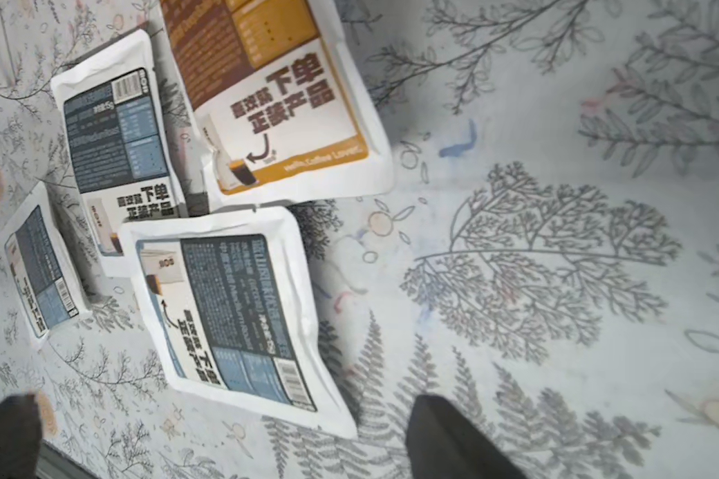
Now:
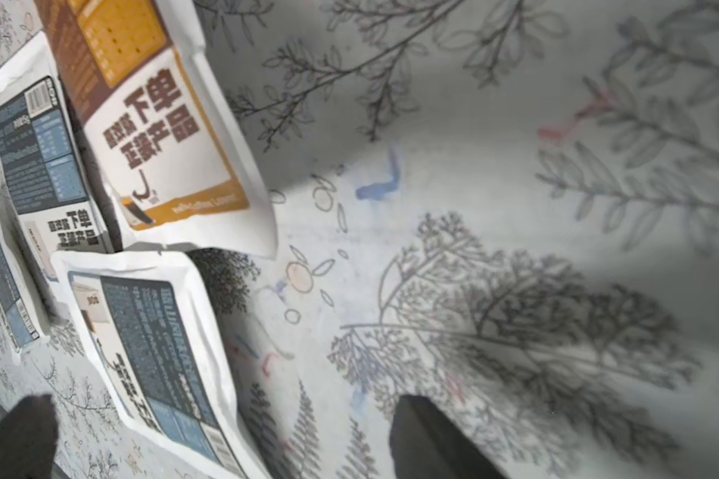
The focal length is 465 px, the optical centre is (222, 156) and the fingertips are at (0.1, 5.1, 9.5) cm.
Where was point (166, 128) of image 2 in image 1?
[305, 97]
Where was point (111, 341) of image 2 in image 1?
[181, 299]
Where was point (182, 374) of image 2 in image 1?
[263, 315]
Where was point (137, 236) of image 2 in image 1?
[227, 200]
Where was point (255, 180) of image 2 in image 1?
[378, 135]
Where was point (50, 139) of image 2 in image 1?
[135, 122]
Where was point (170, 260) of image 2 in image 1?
[265, 215]
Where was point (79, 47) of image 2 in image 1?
[227, 36]
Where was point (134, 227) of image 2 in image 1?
[227, 191]
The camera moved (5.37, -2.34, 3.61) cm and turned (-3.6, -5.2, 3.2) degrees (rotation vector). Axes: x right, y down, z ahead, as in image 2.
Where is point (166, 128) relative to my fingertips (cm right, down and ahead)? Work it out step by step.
Same point in image 1: (305, 97)
Lens distortion: small
Corrected for the turn = (305, 97) rotated by (3.6, 5.2, -3.2) degrees = (346, 60)
Parallax in x = 346 - 166 = 180 px
Pixels from centre = 346 - 222 = 124 px
Depth = (focal length · move right - pixels from centre · move ahead) / parallax = (465 · 5.37 - 124 · 3.61) / 180 = (2497.05 - 447.64) / 180 = 2049.41 / 180 = 11.4 cm
Right of the camera = (x - centre x) · depth / focal length = (166 - 222) · 11.4 / 465 = -1.4 cm
Down from the camera = (y - centre y) · depth / focal length = (128 - 156) · 11.4 / 465 = -0.7 cm
Offset = (right, down, depth) - fingertips = (-1.4, -0.7, 11.4) - (0.1, 5.1, 9.5) = (-1.5, -5.8, 1.9) cm
Between the fingers? no
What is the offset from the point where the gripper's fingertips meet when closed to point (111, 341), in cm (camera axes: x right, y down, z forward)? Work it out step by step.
Same point in image 1: (181, 299)
Lens distortion: small
Corrected for the turn = (181, 299) rotated by (3.6, 5.2, -3.2) degrees = (231, 268)
Parallax in x = 231 - 111 = 120 px
Pixels from centre = 231 - 222 = 9 px
Depth = (focal length · move right - pixels from centre · move ahead) / parallax = (465 · 5.37 - 9 · 3.61) / 120 = (2497.05 - 32.49) / 120 = 2464.56 / 120 = 20.5 cm
Right of the camera ≈ -4.9 cm
Down from the camera ≈ 7.6 cm
Offset = (right, down, depth) - fingertips = (-4.9, 7.6, 20.5) - (0.1, 5.1, 9.5) = (-5.0, 2.5, 11.0) cm
Between the fingers? no
